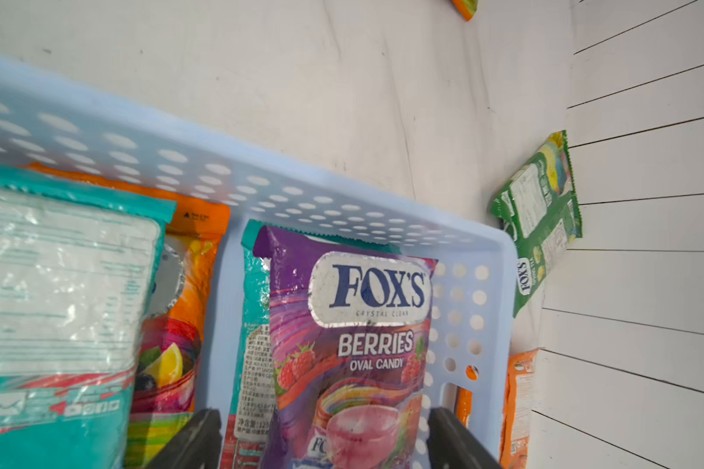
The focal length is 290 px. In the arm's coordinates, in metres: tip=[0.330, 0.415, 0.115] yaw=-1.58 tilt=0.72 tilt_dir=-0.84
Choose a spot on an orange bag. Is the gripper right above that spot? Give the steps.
Orange bag: pixel (175, 323)
Spot straight below the gripper: (280, 384)
Gap right in the image ≈ -0.036 m
Gap up in the image ≈ 0.021 m
Image right, in the arm's axes = (cos(yaw), sin(yaw)) = (cos(-1.58), sin(-1.58)) = (-0.009, -1.000)
Image up, in the arm's axes = (-sin(yaw), cos(yaw)) = (1.000, -0.009)
Move = gap right × image right + gap up × image up = -0.036 × (-0.009, -1.000) + 0.021 × (1.000, -0.009) = (0.021, 0.036) m
Target = tip + move = (0.330, 0.415) + (0.021, 0.036) = (0.351, 0.451) m
Distance to move = √(0.021² + 0.036²) = 0.042 m
Lined up (within 0.02 m)? 0.042 ≥ 0.02, so no
